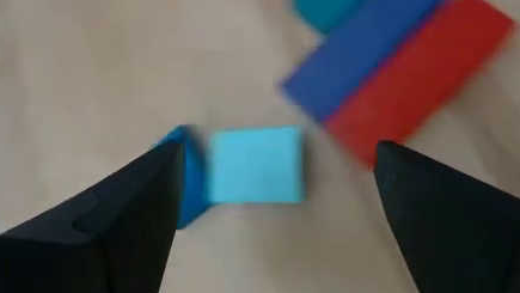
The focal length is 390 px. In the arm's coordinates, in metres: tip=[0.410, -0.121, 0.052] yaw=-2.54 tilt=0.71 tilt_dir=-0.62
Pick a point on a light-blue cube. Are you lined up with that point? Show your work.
Light-blue cube: at (255, 163)
Where the gripper would land if lowered straight down: (302, 176)
Offset right in the picture ≈ -0.018 m
Offset up in the picture ≈ 0.006 m
Picture right, in the arm's axes = (cos(yaw), sin(yaw)) = (cos(-2.54), sin(-2.54)) = (-0.824, -0.566)
Picture up, in the arm's axes = (-sin(yaw), cos(yaw)) = (0.566, -0.824)
Move = offset right · picture right + offset up · picture up = -0.018 · (-0.824, -0.566) + 0.006 · (0.566, -0.824) = (0.018, 0.005) m
New position = tip + move = (0.410, -0.121) + (0.018, 0.005) = (0.428, -0.116) m
Length of the move = √(0.018² + 0.005²) = 0.019 m
Lined up (within 0.02 m)? 0.019 < 0.02, so yes
